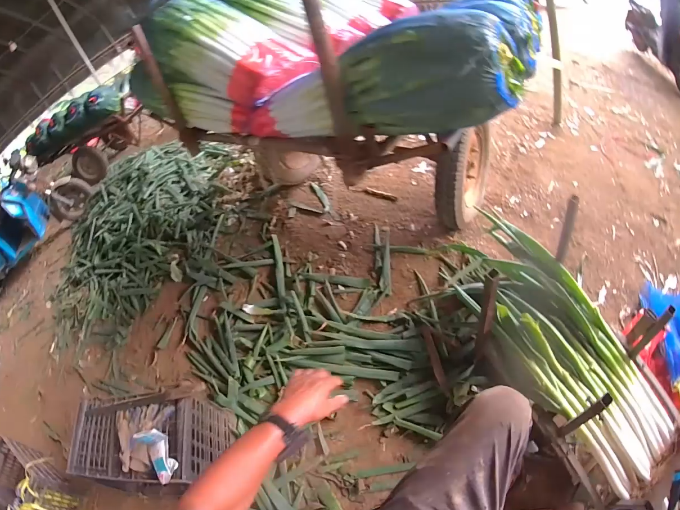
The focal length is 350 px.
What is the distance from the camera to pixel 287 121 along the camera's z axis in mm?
856

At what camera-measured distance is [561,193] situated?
4.183 ft

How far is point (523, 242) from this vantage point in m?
0.960

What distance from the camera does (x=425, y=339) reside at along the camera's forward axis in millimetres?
1031

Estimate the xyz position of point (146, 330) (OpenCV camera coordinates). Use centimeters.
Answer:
(-85.2, 34.3, 133.9)

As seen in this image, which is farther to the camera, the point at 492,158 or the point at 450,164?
the point at 492,158

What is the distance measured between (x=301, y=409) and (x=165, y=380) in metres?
0.925

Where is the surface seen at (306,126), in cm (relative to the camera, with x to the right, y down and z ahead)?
(-7.6, -32.1, 82.3)

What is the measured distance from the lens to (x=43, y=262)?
2.108 m

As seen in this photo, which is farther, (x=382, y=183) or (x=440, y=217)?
(x=382, y=183)

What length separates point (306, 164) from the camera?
171.0 centimetres

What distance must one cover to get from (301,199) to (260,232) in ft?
0.873

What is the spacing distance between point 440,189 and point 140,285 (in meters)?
1.473

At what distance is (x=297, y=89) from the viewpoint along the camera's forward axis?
2.541 ft

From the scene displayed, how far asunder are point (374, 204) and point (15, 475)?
2050mm

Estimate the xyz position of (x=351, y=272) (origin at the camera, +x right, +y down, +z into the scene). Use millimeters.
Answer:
(42, 65, 1315)

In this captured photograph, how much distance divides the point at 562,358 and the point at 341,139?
0.759m

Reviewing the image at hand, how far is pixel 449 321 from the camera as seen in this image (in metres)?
1.060

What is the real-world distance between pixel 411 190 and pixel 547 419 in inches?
43.98

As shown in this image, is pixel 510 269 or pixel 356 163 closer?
pixel 356 163

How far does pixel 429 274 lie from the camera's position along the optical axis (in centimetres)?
120.1

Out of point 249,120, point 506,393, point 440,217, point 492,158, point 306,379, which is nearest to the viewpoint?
point 506,393

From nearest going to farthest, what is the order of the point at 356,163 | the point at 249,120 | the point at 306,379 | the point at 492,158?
1. the point at 306,379
2. the point at 356,163
3. the point at 249,120
4. the point at 492,158
